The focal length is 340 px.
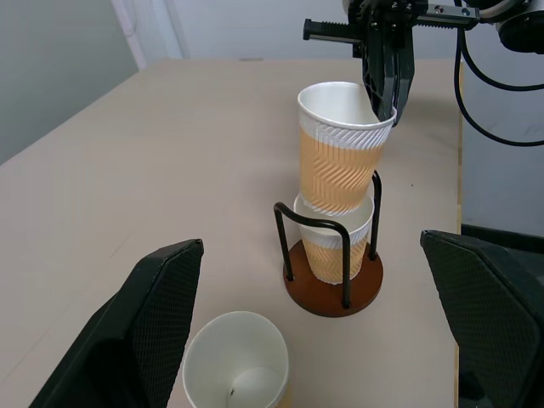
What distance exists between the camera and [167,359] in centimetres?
7.5

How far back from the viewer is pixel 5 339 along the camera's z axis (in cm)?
34.0

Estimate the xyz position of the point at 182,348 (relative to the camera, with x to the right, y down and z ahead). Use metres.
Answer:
(-0.023, 0.036, 0.084)

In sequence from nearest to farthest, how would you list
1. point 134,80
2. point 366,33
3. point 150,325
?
point 150,325
point 366,33
point 134,80

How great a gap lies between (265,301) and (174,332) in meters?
0.259

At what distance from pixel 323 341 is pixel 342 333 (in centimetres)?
1.9

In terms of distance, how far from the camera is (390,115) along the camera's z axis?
22.3 centimetres

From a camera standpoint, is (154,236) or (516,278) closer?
(516,278)

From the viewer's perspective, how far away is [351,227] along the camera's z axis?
0.898 feet

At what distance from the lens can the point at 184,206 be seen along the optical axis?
437mm

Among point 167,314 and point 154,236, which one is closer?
point 167,314

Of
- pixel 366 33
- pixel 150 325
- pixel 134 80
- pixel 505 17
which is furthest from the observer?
pixel 134 80

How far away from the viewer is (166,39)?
938 millimetres

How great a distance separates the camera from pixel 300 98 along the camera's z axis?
0.230m

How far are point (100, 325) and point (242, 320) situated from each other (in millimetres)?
187

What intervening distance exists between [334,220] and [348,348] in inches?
4.56

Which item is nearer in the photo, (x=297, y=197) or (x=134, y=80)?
(x=297, y=197)

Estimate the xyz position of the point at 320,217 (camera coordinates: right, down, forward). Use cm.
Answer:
(3.8, 1.0, 26.9)

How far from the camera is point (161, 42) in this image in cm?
94.8

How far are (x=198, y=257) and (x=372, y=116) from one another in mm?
192

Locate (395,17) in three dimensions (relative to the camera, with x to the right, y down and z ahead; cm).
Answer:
(8.6, -13.1, 23.0)

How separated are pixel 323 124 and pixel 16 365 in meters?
0.362

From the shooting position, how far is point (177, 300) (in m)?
0.081
